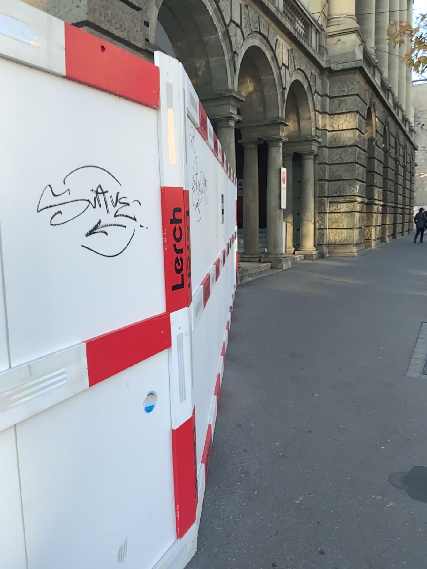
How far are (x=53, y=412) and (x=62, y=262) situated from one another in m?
0.44

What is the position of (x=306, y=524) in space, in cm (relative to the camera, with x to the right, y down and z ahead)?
(45, 117, 240)

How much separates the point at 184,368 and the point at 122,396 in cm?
41

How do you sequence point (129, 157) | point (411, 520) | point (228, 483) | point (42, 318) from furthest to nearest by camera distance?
point (228, 483)
point (411, 520)
point (129, 157)
point (42, 318)

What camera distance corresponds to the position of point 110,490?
1.71m

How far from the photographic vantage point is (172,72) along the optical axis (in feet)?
6.27

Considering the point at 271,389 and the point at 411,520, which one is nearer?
the point at 411,520

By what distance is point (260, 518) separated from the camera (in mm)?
2461

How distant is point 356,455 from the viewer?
306 centimetres

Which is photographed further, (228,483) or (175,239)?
(228,483)

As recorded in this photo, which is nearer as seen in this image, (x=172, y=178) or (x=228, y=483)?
(x=172, y=178)

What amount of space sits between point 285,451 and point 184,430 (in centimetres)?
124

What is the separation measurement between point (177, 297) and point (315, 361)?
10.2 ft

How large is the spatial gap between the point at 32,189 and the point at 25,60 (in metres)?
0.33

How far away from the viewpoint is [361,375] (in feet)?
14.7

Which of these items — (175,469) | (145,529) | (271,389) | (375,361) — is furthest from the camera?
(375,361)

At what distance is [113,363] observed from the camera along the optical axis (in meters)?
1.67

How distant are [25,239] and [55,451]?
628mm

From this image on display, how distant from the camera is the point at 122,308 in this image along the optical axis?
170 cm

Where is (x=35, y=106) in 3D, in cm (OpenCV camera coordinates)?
(-48, -48, 132)

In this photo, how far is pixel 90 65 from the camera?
1491 mm

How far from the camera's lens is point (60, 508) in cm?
148

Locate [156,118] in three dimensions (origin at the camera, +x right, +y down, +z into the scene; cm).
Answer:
(-21, -62, 183)
